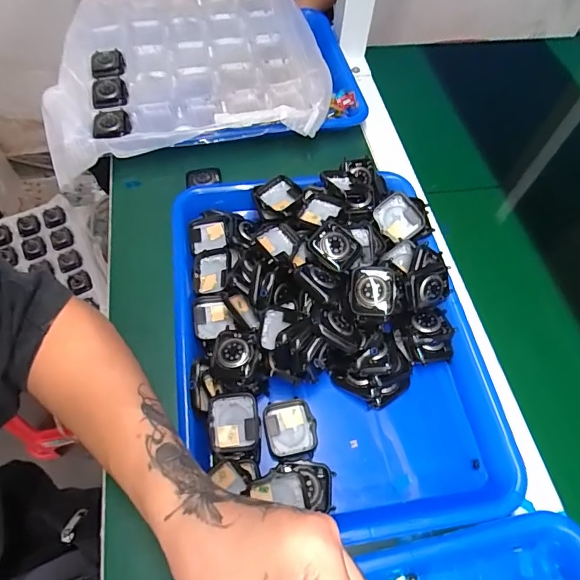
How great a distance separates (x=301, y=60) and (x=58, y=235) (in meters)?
0.540

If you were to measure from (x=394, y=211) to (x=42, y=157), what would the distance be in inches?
51.83

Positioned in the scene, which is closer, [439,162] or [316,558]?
[316,558]

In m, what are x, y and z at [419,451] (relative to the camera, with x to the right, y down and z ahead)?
(0.104, 0.130, 0.349)

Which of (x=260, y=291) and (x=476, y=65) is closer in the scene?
(x=260, y=291)

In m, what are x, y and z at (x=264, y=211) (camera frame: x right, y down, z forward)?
(-0.024, -0.075, 0.415)

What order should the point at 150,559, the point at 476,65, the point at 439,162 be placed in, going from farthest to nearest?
the point at 439,162
the point at 476,65
the point at 150,559

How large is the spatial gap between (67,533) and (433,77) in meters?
0.770

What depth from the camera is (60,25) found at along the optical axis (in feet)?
4.029

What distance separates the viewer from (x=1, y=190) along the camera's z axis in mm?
1332

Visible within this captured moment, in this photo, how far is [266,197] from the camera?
427 mm

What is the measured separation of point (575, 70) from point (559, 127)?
0.322 feet

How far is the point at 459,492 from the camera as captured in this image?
1.075 feet

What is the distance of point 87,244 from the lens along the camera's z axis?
0.783 metres

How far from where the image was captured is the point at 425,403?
0.371 metres

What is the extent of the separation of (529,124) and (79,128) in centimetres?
76.0

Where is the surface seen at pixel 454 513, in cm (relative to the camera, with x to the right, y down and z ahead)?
(11.6, 15.7, 30.5)

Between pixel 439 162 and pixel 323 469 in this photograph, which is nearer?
pixel 323 469

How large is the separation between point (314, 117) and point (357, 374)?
0.284m

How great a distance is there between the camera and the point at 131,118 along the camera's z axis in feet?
1.574

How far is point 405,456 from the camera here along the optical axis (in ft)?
1.137

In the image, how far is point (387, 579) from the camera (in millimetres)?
298

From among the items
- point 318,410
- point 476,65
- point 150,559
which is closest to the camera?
point 150,559
